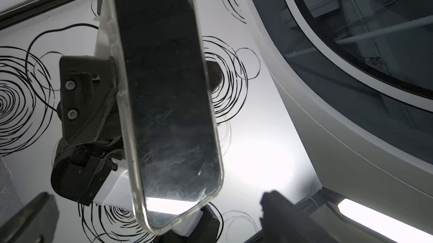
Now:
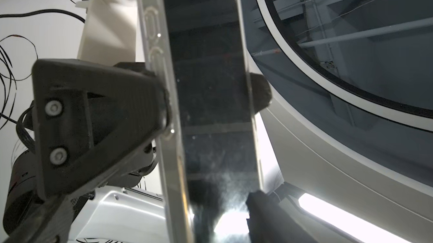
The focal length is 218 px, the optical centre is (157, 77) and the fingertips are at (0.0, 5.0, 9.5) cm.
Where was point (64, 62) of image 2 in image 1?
[77, 56]
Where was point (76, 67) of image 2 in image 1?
[81, 58]
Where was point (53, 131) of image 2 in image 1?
[70, 99]
